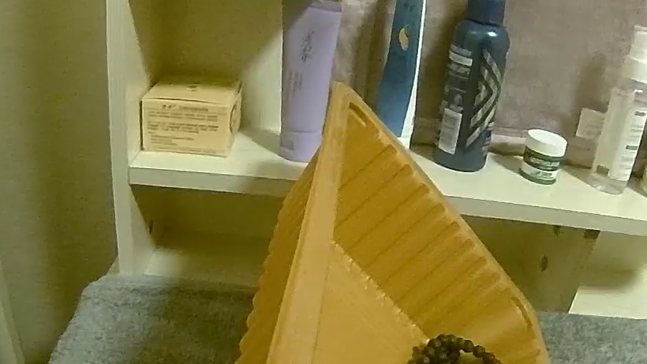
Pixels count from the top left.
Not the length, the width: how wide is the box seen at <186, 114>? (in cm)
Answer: 6.8 cm
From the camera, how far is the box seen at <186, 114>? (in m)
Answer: 0.391 m
